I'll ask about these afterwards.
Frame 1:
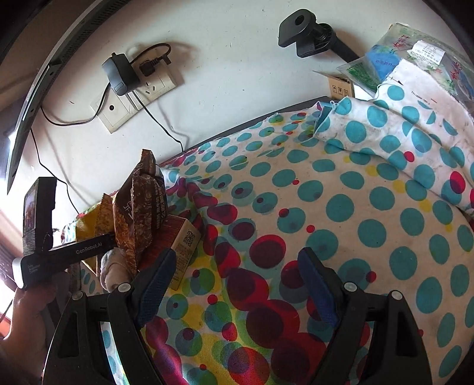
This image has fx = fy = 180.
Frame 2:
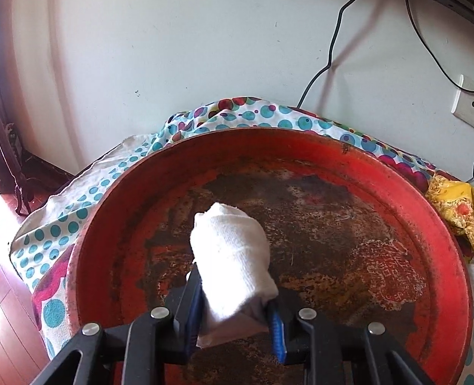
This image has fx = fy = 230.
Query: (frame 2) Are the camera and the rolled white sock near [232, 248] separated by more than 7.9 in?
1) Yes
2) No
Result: 2)
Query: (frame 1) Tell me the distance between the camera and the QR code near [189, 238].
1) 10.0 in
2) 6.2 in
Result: 2)
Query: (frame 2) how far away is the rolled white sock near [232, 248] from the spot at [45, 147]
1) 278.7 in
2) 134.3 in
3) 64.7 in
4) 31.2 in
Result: 3)
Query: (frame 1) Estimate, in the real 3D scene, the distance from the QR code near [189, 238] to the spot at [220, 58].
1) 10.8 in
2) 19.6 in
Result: 1)
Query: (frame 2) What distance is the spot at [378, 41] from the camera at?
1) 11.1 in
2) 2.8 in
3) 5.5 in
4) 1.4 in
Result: 1)
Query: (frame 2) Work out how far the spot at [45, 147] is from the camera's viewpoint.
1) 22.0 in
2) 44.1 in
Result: 2)
